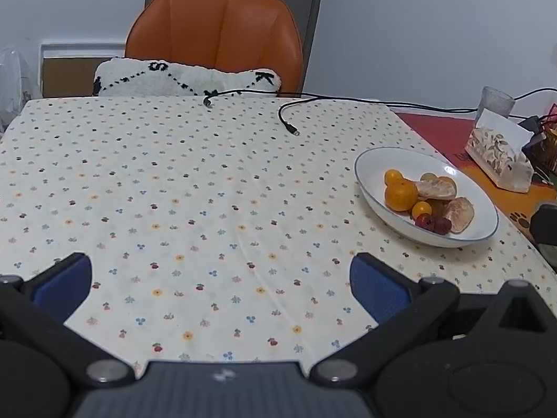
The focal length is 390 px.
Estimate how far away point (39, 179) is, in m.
0.426
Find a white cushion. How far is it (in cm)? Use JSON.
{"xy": [185, 77], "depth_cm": 98.0}
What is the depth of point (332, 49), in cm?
182.0
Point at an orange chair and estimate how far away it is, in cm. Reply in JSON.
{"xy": [217, 37], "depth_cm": 106.7}
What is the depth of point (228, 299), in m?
0.320
